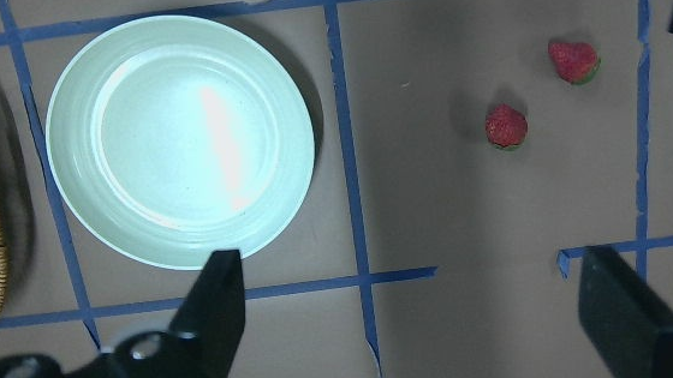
<question>Could you tell me the width of the strawberry at (575, 60) in meters? Return JSON.</question>
<answer>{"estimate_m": 0.033}</answer>
